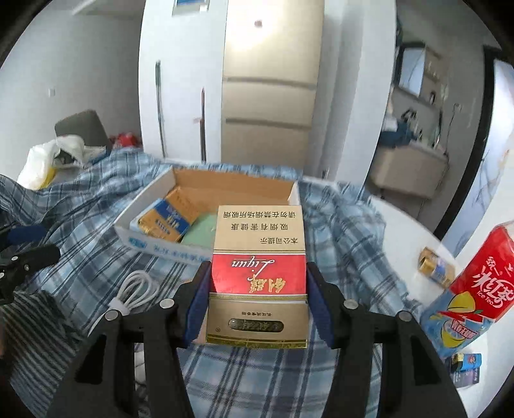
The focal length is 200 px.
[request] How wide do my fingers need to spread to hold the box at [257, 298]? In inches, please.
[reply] 2.1 inches
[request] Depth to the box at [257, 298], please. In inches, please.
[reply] 4.0 inches
